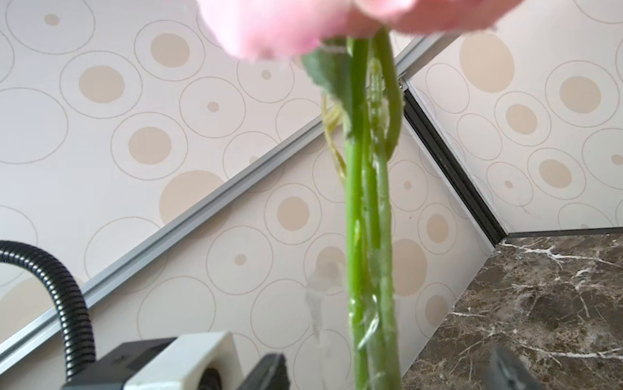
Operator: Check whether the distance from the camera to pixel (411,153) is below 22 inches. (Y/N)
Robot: N
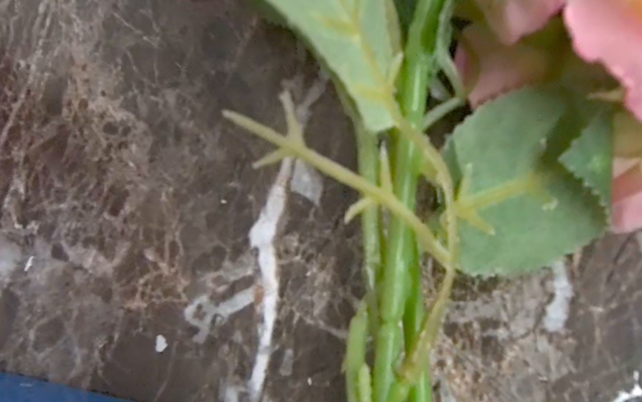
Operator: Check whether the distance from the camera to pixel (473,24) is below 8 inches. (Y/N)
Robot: Y
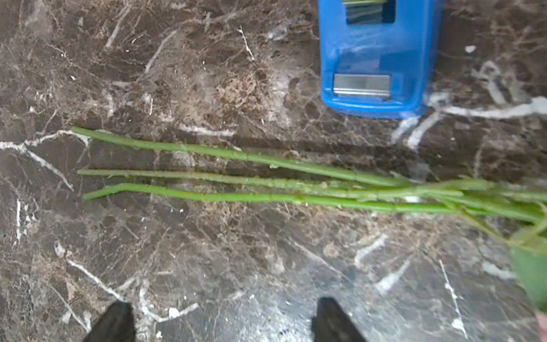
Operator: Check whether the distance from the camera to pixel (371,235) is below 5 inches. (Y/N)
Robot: N
